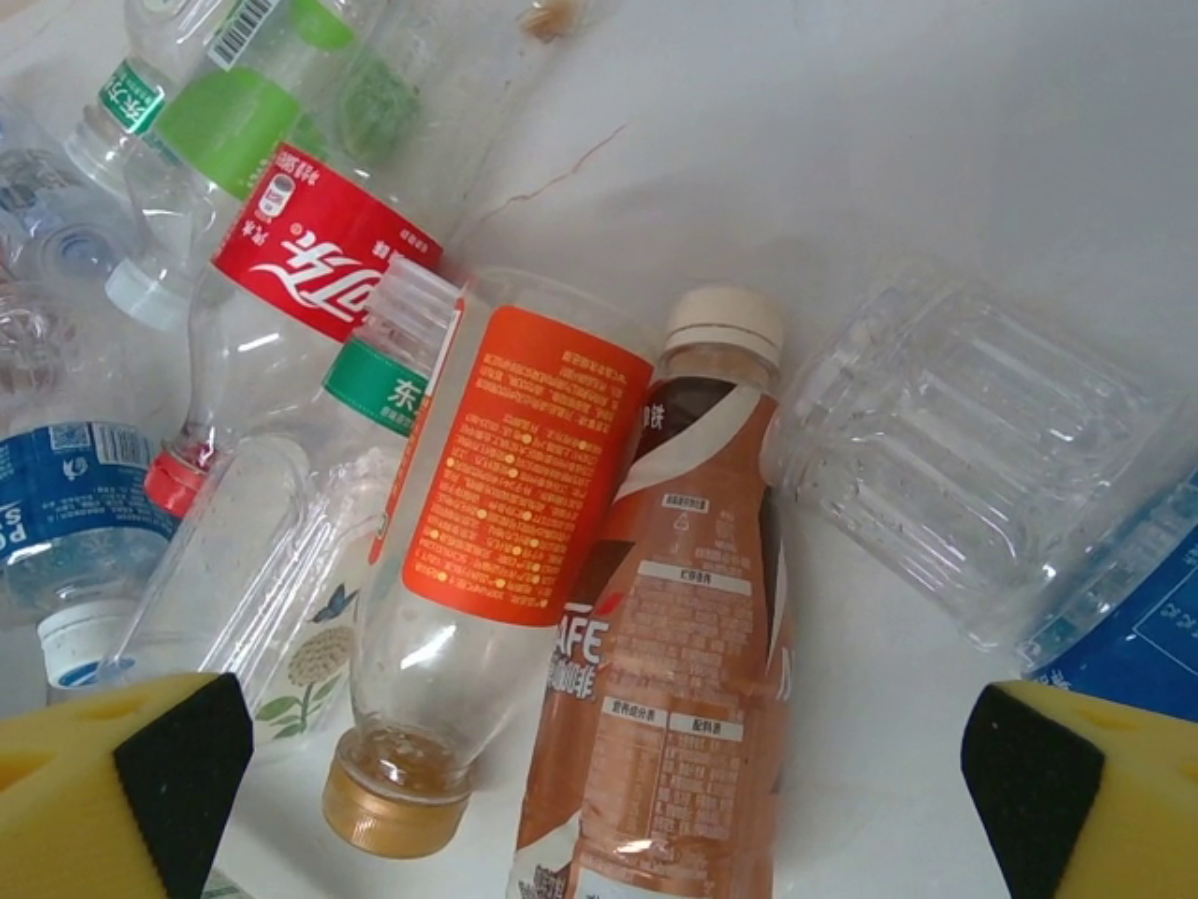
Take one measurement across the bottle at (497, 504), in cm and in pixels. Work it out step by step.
Real size ≈ 15.8 cm
Edges: (367, 851), (577, 293)
Size in pixels = √((577 - 367)² + (851 - 293)²) = 596 px
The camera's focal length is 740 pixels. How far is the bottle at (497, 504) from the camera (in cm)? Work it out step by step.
Distance from the camera = focal length · real size / size in pixels = 740 · 15.8 / 596 = 19.6 cm
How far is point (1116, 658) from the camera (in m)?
0.126
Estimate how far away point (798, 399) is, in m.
0.156
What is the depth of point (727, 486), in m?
0.178
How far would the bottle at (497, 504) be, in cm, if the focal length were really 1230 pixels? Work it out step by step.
Distance from the camera = focal length · real size / size in pixels = 1230 · 15.8 / 596 = 32.6 cm
